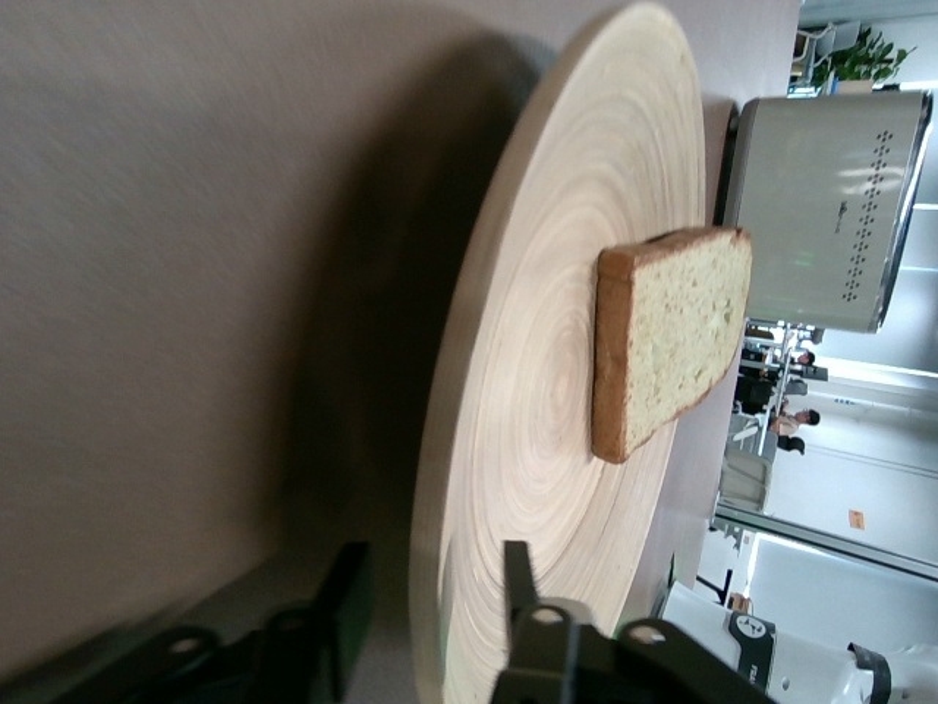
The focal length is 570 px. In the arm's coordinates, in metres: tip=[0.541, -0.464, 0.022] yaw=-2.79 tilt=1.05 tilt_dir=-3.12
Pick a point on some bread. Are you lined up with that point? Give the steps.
Bread: at (667, 338)
Where the gripper would land, going straight down: (393, 554)
Error right in the image ≈ 0.179 m
Error up in the image ≈ 0.020 m
Image right, in the arm's axes = (cos(yaw), sin(yaw)) = (cos(-2.79), sin(-2.79)) = (-0.939, -0.344)
Image up, in the arm's axes = (-sin(yaw), cos(yaw)) = (0.344, -0.939)
Move = error right × image right + error up × image up = 0.179 × (-0.939, -0.344) + 0.020 × (0.344, -0.939) = (-0.161, -0.080) m
Goal = tip + move = (0.541, -0.464) + (-0.161, -0.080) = (0.380, -0.544) m
Length of the move = √((-0.161)² + (-0.080)²) = 0.180 m
Lined up (within 0.02 m)? 0.180 ≥ 0.02, so no
